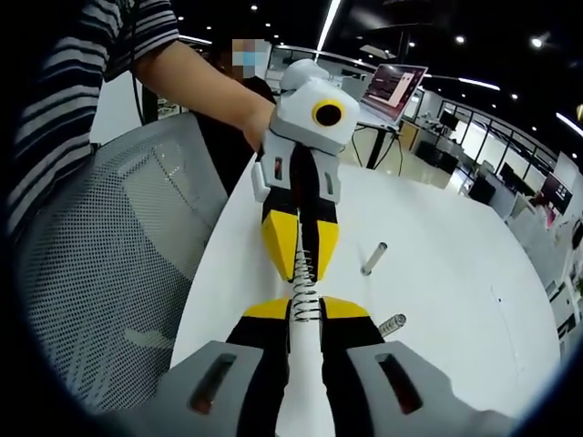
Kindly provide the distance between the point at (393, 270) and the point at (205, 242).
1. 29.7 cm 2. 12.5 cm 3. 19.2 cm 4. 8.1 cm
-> 1
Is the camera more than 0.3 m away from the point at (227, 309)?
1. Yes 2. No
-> 2
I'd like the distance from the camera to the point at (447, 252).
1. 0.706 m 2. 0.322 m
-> 2
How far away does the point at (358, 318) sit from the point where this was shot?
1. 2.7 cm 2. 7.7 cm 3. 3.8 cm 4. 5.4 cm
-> 2
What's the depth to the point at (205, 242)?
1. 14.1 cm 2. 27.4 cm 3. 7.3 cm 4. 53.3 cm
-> 2
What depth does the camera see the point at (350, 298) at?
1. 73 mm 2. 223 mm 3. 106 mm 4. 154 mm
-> 2
